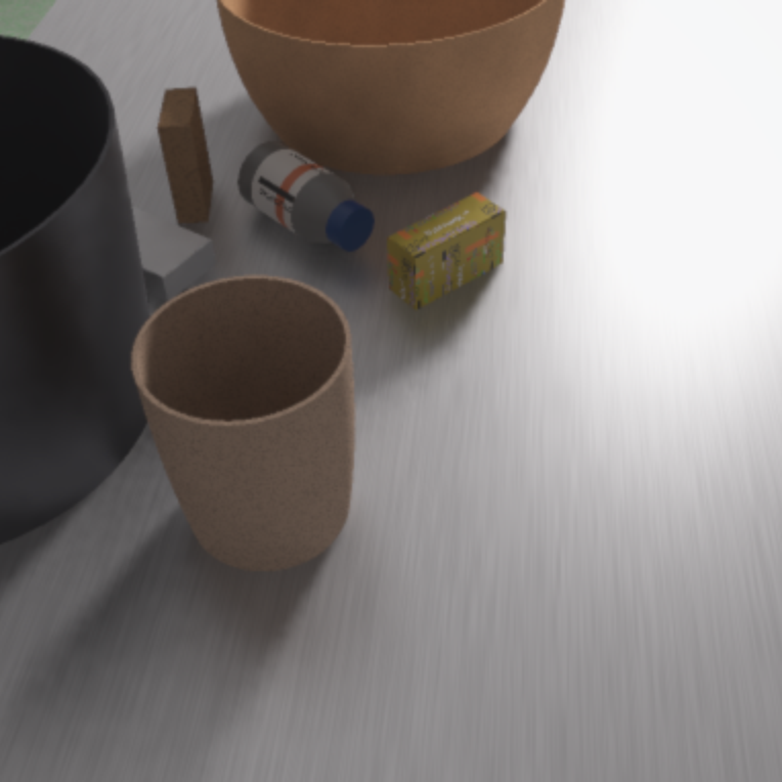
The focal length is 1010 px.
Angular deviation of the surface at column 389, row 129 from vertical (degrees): 16°
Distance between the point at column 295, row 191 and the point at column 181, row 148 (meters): 0.08 metres
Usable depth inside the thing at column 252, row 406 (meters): 0.11 metres
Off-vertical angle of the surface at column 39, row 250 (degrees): 3°
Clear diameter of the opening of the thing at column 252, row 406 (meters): 0.09 metres
